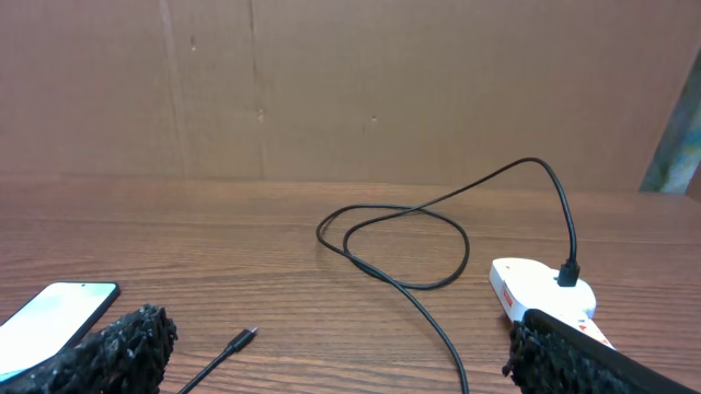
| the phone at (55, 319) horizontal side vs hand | left |
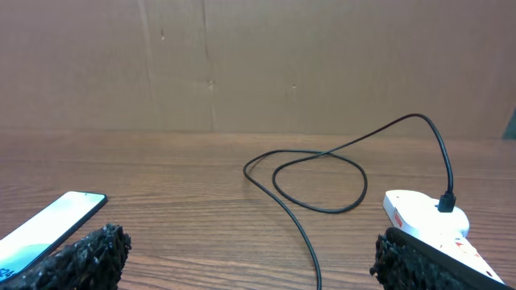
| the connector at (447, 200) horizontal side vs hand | right |
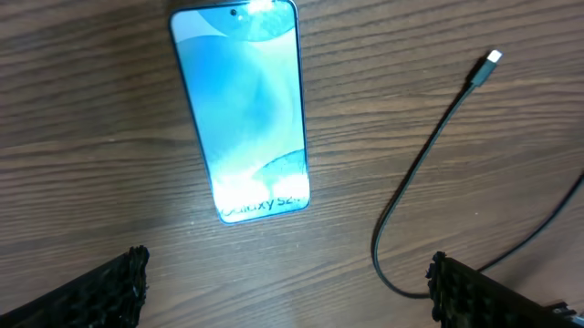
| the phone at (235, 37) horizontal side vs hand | left |
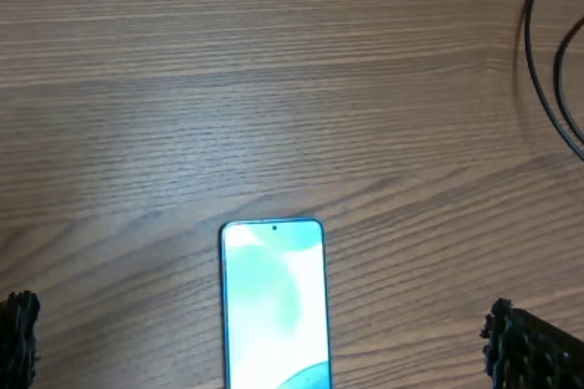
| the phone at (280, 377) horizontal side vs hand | right |
